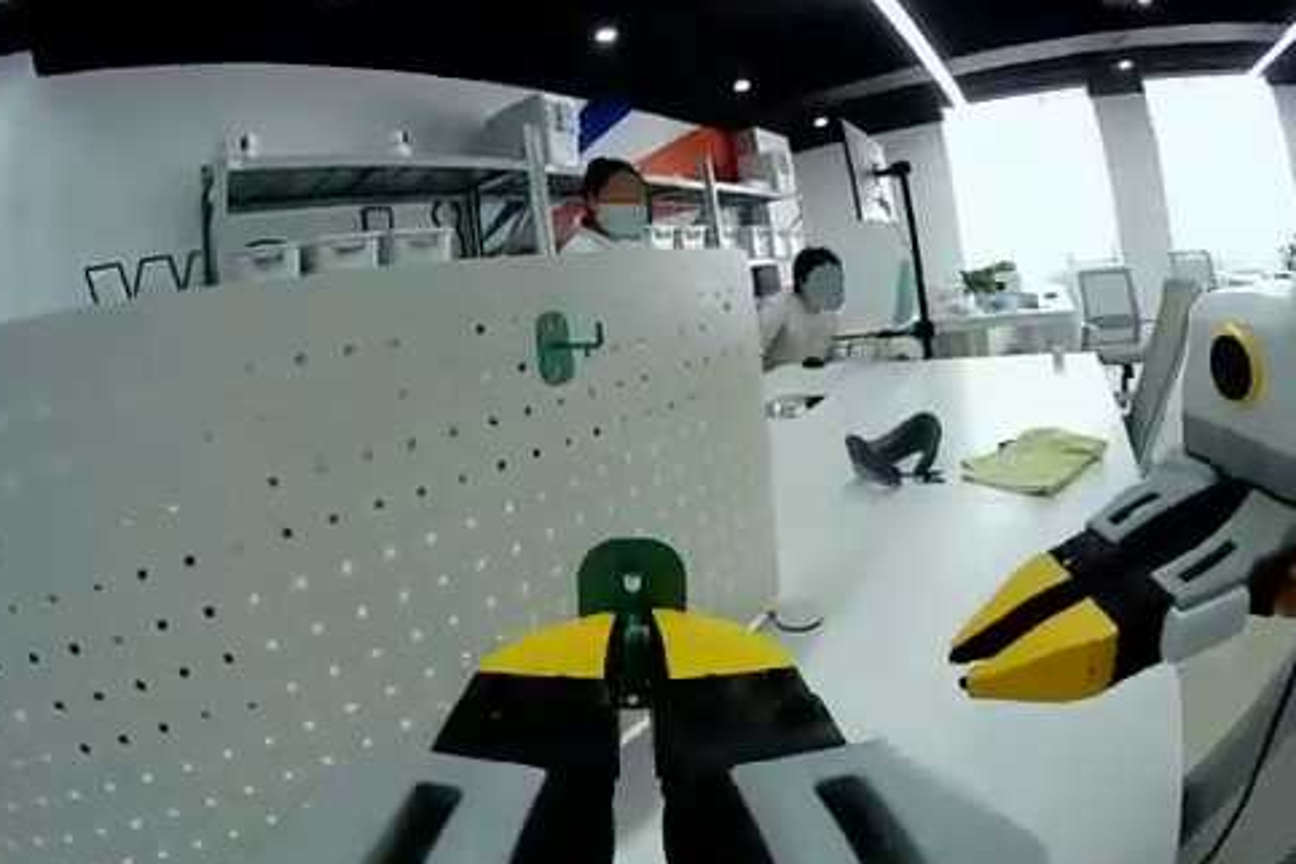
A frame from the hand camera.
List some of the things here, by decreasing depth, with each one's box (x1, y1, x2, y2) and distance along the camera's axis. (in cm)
1. green potted plant: [961, 260, 1017, 301]; 321.4 cm
2. white storage bin: [381, 228, 456, 266]; 217.3 cm
3. white storage bin: [309, 233, 384, 271]; 198.7 cm
4. white storage bin: [233, 239, 301, 279]; 180.4 cm
5. metal shelf rack: [201, 142, 784, 284]; 173.9 cm
6. yellow-green cloth: [961, 427, 1108, 496]; 70.9 cm

